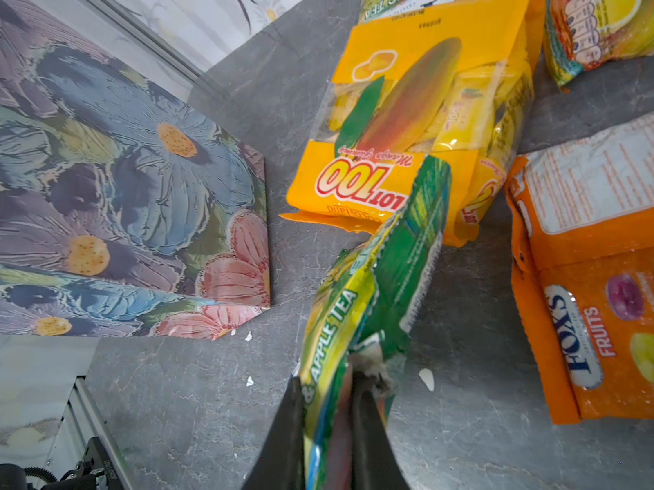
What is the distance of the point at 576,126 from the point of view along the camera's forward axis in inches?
6.61

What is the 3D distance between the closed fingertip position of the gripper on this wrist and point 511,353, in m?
0.123

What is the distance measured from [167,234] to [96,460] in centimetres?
41.3

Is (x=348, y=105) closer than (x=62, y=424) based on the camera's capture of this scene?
Yes

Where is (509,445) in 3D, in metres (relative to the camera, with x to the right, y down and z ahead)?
(0.096, 0.099, 0.150)

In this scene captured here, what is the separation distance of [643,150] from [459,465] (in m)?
0.175

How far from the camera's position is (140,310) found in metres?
0.253

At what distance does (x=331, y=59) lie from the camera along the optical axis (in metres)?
0.353

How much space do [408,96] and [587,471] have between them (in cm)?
20.7

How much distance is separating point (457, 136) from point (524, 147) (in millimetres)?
66

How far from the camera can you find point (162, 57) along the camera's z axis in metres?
0.673

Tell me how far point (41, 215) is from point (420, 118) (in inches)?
9.42

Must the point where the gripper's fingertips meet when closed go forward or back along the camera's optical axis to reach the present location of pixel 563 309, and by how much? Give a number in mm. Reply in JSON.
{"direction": "forward", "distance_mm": 40}

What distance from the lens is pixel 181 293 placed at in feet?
0.713

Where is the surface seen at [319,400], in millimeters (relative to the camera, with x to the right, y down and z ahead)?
(-2, 39, 77)

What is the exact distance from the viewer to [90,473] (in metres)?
0.415

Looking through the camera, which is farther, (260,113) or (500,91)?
(260,113)

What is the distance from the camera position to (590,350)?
0.420 ft

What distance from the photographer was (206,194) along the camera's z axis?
0.261 meters

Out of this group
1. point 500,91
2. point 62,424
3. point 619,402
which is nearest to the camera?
point 619,402

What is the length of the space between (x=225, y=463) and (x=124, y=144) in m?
0.283

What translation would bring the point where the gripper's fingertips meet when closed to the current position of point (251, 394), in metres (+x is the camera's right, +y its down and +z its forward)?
(-0.072, 0.089, 0.179)

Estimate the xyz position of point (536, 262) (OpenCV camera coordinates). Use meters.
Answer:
(0.112, 0.009, 0.149)

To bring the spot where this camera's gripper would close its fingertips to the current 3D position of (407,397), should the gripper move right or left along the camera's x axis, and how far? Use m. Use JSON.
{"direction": "right", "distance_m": 0.054}

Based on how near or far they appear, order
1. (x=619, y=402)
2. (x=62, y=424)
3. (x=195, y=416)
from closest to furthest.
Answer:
(x=619, y=402)
(x=195, y=416)
(x=62, y=424)

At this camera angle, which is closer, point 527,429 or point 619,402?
point 619,402

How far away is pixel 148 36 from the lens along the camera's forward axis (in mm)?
641
